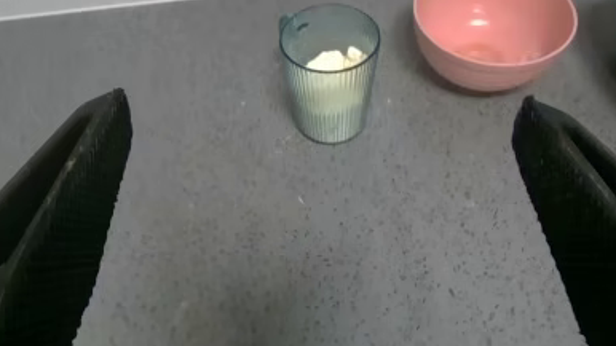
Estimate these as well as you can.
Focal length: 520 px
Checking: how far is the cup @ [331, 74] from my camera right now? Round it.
40 centimeters
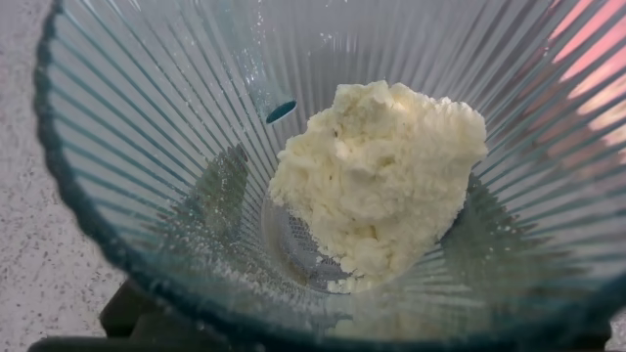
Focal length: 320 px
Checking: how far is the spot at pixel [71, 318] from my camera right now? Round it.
20 centimeters
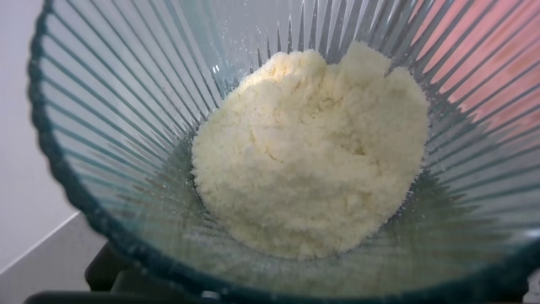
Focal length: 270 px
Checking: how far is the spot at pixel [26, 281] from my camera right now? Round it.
55 centimeters
